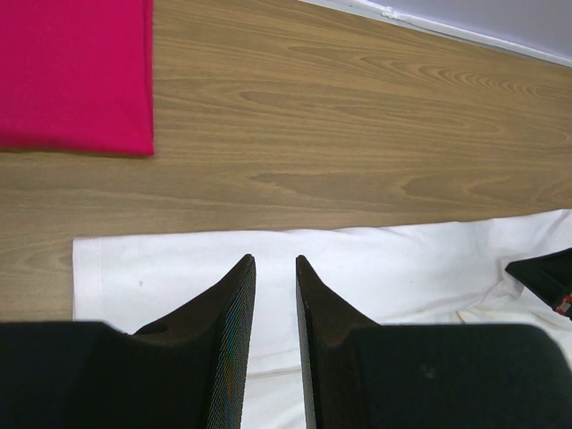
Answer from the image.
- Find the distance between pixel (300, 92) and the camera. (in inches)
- 15.8 in.
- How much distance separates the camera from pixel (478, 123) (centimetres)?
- 49.8 cm.
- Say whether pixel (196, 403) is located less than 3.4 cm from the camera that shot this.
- No.
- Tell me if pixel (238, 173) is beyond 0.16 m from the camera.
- Yes.
